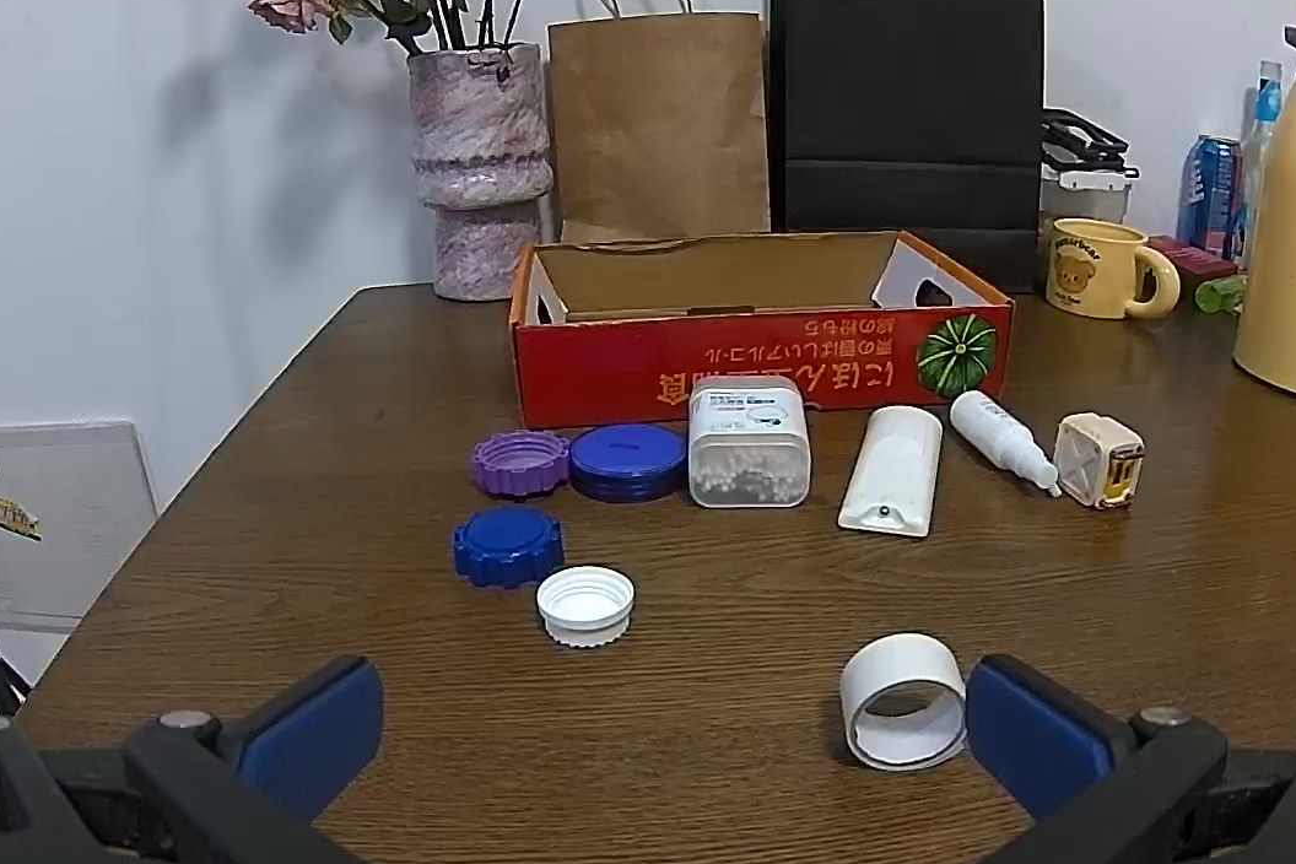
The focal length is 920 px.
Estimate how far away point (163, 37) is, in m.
0.830
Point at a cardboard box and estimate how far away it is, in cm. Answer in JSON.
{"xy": [868, 319], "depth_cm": 57.5}
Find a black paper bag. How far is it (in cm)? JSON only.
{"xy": [902, 64], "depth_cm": 78.5}
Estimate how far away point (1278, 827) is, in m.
0.064
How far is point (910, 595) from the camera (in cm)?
41.2
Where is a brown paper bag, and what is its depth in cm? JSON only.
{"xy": [657, 102], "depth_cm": 83.8}
